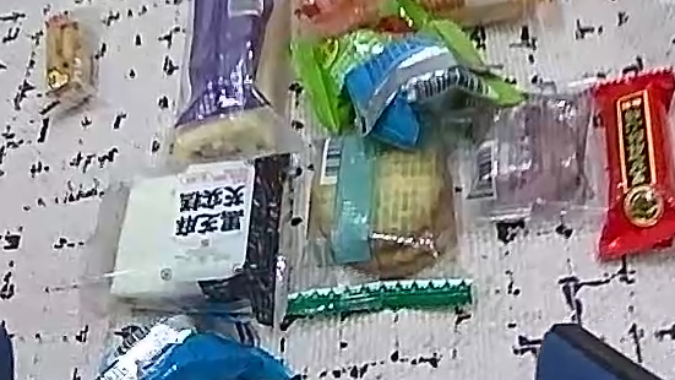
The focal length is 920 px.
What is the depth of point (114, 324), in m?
0.343
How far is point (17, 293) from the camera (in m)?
0.366
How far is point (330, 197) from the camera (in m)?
0.326
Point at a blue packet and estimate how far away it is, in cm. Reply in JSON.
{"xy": [188, 372], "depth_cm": 28.8}
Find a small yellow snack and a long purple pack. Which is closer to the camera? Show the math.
Small yellow snack: at (71, 65), depth ≈ 42.6 cm
Long purple pack: at (230, 41), depth ≈ 37.5 cm
Compare the depths: 37.5 < 42.6
Closer to the camera: long purple pack
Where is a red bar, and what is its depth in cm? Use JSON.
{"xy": [641, 163], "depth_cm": 29.6}
